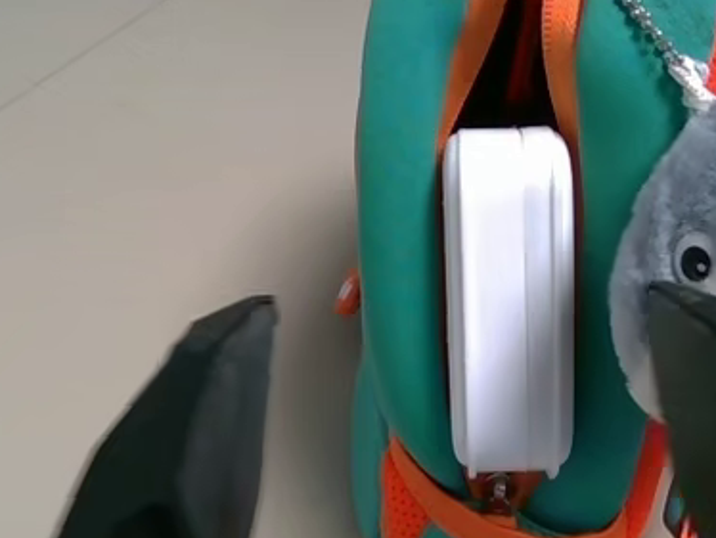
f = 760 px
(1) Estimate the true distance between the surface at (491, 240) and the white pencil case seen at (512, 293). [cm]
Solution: 1.3 centimeters
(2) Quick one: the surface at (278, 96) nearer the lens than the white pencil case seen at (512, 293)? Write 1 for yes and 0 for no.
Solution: 0
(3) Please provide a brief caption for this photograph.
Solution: White case in an open green bag
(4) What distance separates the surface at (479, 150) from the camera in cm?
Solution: 16.5 centimeters
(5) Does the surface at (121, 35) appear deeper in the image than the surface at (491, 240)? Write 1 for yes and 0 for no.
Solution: 1
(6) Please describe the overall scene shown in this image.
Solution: A green bag with orange trim lies on a pale surface, with a white case resting in its unzipped opening. A grey plush toy with a visible eye hangs from a beaded chain on the right. Dark gripper fingers appear at the left and right of the view.
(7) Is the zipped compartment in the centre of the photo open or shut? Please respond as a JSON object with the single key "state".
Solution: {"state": "open"}
